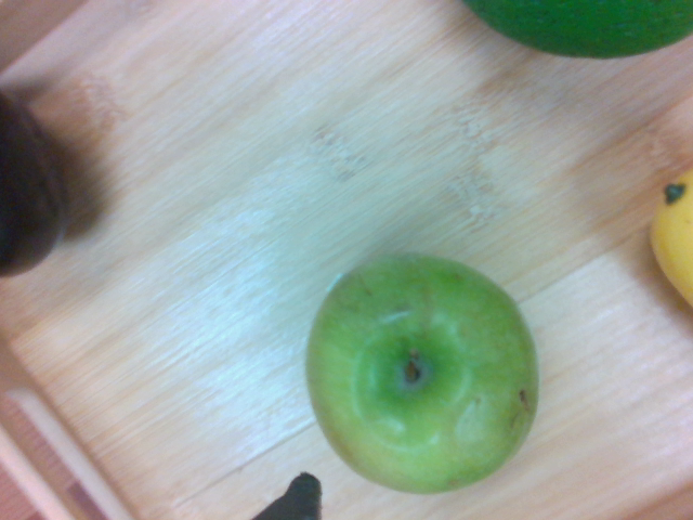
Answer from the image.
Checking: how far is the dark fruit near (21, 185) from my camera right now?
7.2 in
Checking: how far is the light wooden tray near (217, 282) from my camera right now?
8.1 in
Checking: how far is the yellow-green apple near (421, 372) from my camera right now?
6.1 in
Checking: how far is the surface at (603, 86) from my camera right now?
7.3 in
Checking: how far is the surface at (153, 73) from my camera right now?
7.8 in
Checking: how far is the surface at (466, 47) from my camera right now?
7.4 in
